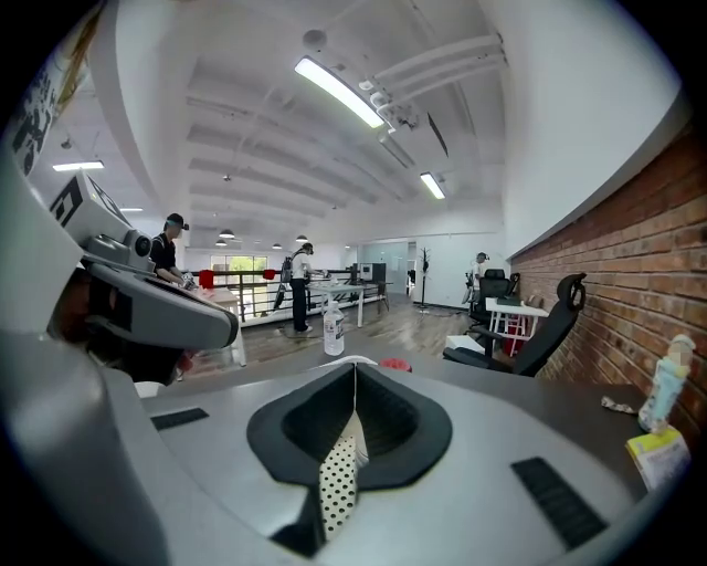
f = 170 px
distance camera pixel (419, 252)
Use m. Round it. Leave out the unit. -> 4.9
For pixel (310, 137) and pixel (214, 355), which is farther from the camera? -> pixel (310, 137)
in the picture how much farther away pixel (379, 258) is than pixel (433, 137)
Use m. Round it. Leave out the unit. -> 4.1
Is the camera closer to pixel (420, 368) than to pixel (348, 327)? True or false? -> true
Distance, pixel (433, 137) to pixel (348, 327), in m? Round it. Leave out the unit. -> 3.3
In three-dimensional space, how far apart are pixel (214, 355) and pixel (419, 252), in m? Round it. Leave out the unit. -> 5.2
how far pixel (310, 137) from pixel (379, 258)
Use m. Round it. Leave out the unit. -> 4.1
